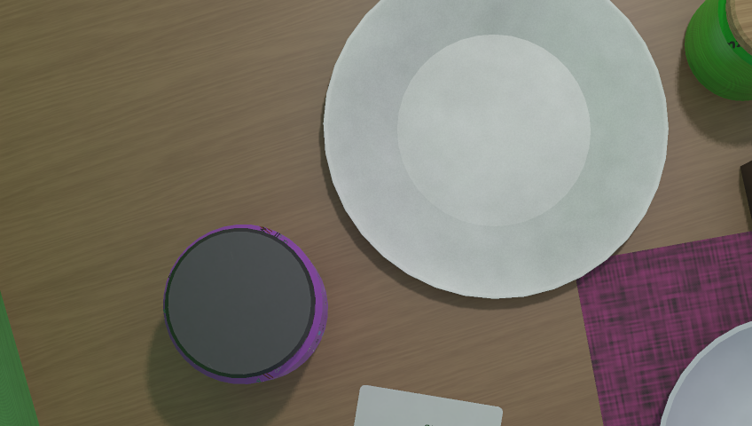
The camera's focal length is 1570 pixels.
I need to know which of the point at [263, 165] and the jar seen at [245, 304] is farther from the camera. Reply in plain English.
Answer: When the point at [263, 165] and the jar seen at [245, 304] are compared by camera distance, the farther is the point at [263, 165].
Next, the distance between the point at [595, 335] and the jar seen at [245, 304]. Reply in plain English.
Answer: A string stretched from the point at [595, 335] to the jar seen at [245, 304] would measure 0.232m.
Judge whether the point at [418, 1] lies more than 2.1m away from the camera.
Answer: no
